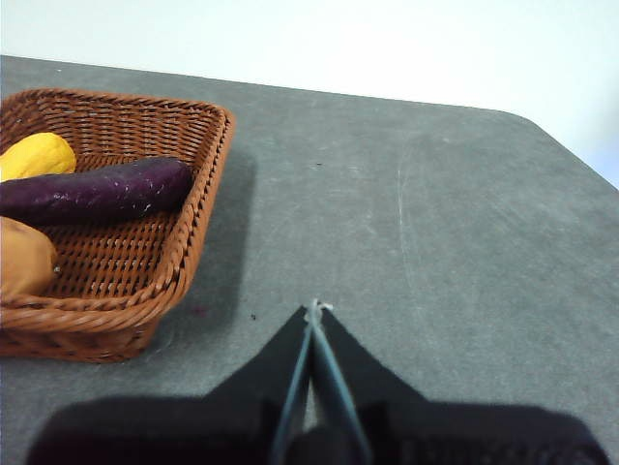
Need the closer of the surface at (571, 273) and the basket at (198, 219) to the camera.
the basket at (198, 219)

Which is at a greater distance from the camera, the surface at (125, 375) or the purple eggplant at (98, 191)?
the purple eggplant at (98, 191)

Which is closest to the camera between the potato at (25, 258) and the surface at (162, 222)?
the potato at (25, 258)

Work out how far the surface at (210, 108) is from the camera's viewpoint. Answer in centimeters.
about 41.5 centimetres

please estimate depth for the surface at (430, 134)
Answer in centimeters.
about 62.4 centimetres

What depth does the camera see the surface at (486, 283) at, in centimeters?
about 35.2 centimetres

What distance is there between the purple eggplant at (98, 191) and the basket at (198, 219), in centimeters?
about 8.2 centimetres

For this image, determine the depth of the surface at (261, 20). Answer in centimeters.
about 66.4 centimetres

